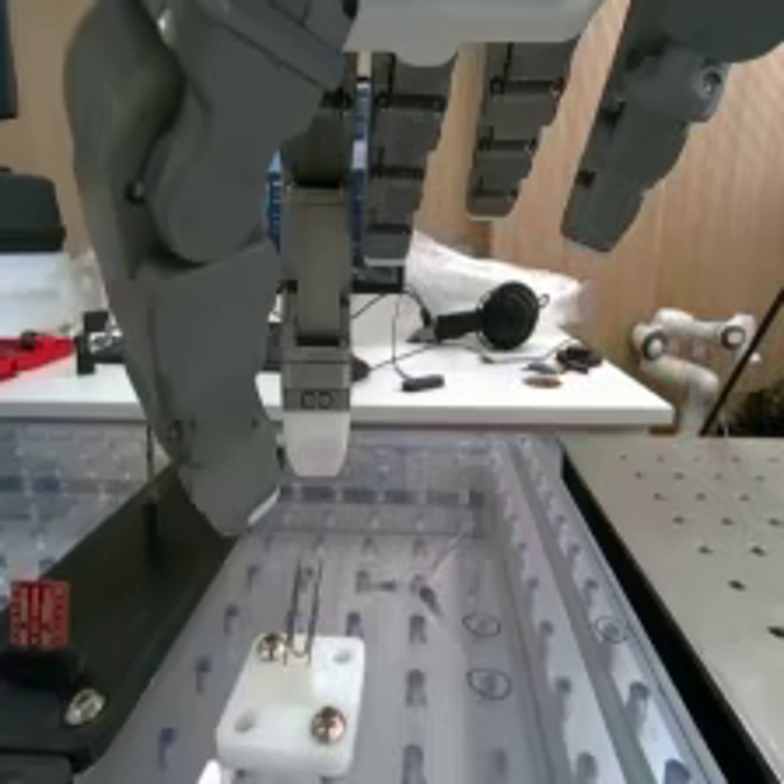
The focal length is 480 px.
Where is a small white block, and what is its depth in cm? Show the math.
Position in the image: (302, 708)
Endpoints: (243, 666), (361, 684)
Span in pixels = sqrt((361 - 243)^2 + (684 - 666)^2) = 119 px
Physical span ≈ 3.9 cm
Depth = focal length * physical span / span in pixels = 480 * 3.9 / 119 = 15.7 cm
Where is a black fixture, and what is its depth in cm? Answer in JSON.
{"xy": [148, 568], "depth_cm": 20.4}
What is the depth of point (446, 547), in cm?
23.3
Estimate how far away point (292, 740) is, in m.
0.136
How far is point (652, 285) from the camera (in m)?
2.392
